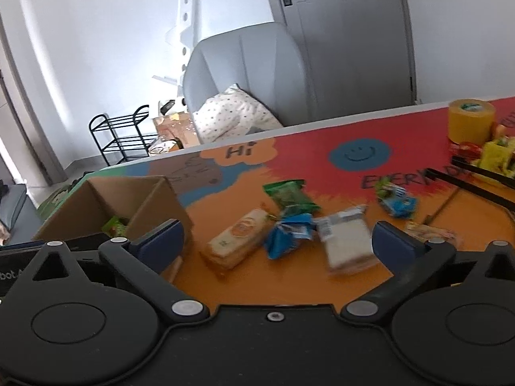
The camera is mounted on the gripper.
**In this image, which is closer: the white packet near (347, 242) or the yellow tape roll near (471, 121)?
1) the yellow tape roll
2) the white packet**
2) the white packet

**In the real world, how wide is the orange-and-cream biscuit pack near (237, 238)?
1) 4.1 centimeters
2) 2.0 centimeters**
1) 4.1 centimeters

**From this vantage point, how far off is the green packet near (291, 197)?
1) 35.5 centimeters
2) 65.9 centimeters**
1) 35.5 centimeters

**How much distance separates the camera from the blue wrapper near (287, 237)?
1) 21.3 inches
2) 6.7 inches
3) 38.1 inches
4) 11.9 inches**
4) 11.9 inches

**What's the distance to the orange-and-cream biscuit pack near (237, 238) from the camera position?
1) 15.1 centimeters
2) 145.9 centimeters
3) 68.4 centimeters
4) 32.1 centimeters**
4) 32.1 centimeters

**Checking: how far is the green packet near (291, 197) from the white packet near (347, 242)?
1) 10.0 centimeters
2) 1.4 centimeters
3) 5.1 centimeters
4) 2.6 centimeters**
1) 10.0 centimeters

